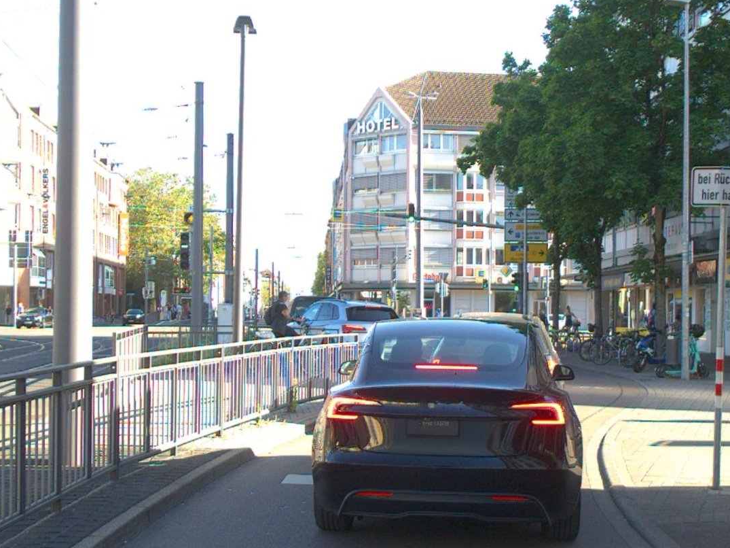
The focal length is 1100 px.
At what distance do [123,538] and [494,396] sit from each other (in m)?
2.50

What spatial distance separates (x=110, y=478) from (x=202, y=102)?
59.2ft

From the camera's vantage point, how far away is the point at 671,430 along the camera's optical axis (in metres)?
14.0

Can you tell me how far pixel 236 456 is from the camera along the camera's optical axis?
10563mm

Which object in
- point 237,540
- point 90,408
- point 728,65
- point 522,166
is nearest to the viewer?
point 237,540

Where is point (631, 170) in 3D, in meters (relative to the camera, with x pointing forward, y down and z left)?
(27.97, -2.51, -6.80)

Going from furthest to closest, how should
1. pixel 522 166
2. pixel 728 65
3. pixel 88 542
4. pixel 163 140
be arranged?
pixel 522 166
pixel 163 140
pixel 728 65
pixel 88 542

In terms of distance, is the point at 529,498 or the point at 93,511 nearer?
the point at 529,498

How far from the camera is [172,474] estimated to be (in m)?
9.26

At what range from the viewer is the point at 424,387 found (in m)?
6.84

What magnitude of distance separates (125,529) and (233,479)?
2.65m

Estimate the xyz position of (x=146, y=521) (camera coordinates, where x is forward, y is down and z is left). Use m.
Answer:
(7.43, 1.60, 1.49)

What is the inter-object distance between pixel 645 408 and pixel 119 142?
17710 mm

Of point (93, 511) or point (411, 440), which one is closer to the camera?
point (411, 440)

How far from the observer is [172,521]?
7.82 m

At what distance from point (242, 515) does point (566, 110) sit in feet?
79.8

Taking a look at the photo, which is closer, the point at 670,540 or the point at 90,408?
the point at 670,540

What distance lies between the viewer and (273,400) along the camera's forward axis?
1346cm

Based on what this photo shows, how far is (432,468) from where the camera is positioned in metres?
6.77

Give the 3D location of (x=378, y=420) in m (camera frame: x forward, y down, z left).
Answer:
(6.92, 0.89, -0.09)

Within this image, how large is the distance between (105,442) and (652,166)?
23.1m

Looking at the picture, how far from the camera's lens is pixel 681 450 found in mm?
11923

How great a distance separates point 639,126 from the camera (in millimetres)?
29586
